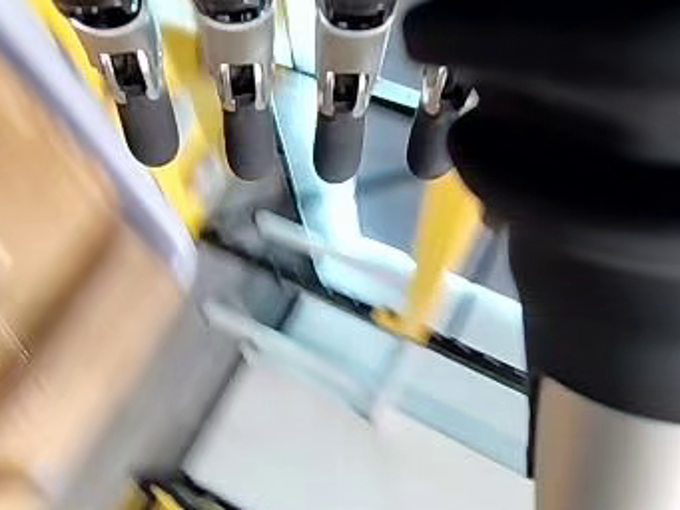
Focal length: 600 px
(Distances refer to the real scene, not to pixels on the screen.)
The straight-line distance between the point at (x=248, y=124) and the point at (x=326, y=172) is 25 mm.
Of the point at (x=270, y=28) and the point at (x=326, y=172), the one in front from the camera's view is the point at (x=270, y=28).
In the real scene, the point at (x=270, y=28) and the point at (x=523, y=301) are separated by 101 mm, point to point.
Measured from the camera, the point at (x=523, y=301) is 69 mm away.
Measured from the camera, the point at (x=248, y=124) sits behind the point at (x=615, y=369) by 102 mm.
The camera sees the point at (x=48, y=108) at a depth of 282 mm.
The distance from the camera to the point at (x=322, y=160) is 171 mm.
